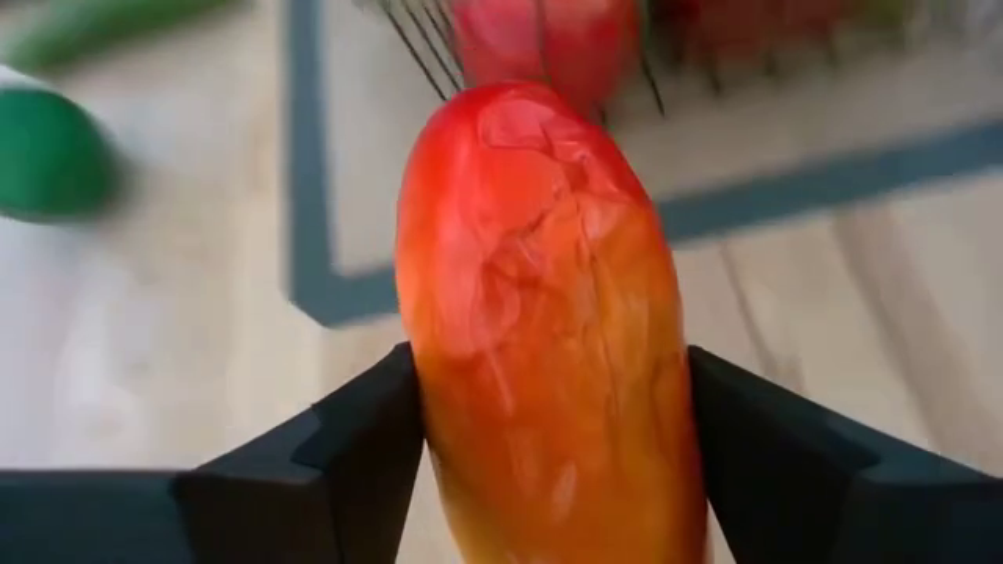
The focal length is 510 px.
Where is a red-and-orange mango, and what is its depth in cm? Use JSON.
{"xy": [541, 298], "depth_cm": 8.5}
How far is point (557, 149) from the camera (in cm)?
9.4
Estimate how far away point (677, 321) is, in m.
0.096
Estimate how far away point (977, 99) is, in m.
0.224
